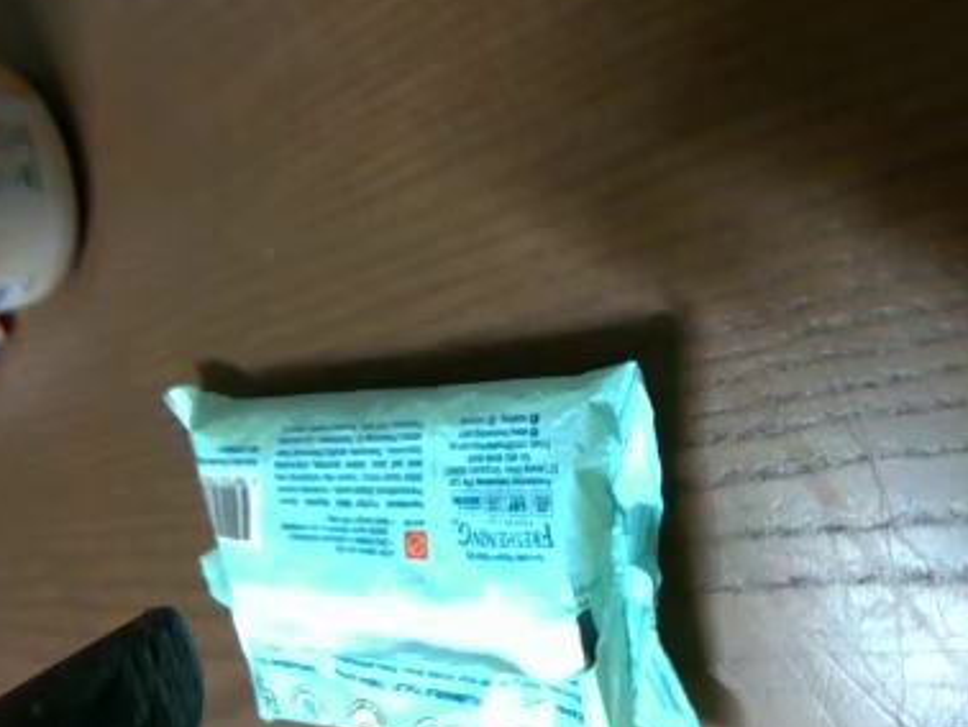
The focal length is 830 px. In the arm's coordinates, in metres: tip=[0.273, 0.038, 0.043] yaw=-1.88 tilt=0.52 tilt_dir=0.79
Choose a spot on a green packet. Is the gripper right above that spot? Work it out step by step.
Green packet: at (434, 556)
Going straight down, the gripper lands at: (748, 498)
Error right in the image ≈ -0.051 m
Error up in the image ≈ -0.012 m
Image right, in the arm's axes = (cos(yaw), sin(yaw)) = (cos(-1.88), sin(-1.88)) = (-0.304, -0.953)
Image up, in the arm's axes = (-sin(yaw), cos(yaw)) = (0.953, -0.304)
Move = error right · image right + error up · image up = -0.051 · (-0.304, -0.953) + (-0.012) · (0.953, -0.304) = (0.004, 0.052) m
Target = tip + move = (0.273, 0.038) + (0.004, 0.052) = (0.277, 0.090) m
Length of the move = √(0.004² + 0.052²) = 0.052 m
Lined up (within 0.02 m)? 0.052 ≥ 0.02, so no
